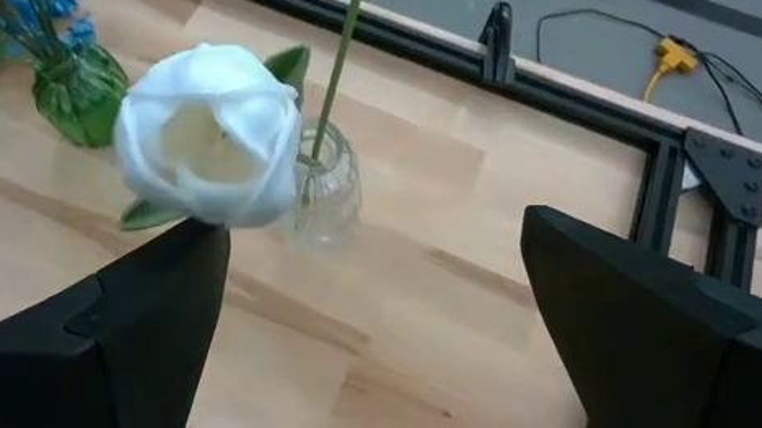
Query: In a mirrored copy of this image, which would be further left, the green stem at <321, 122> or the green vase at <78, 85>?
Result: The green stem
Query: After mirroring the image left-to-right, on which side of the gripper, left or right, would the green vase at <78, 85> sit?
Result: Right
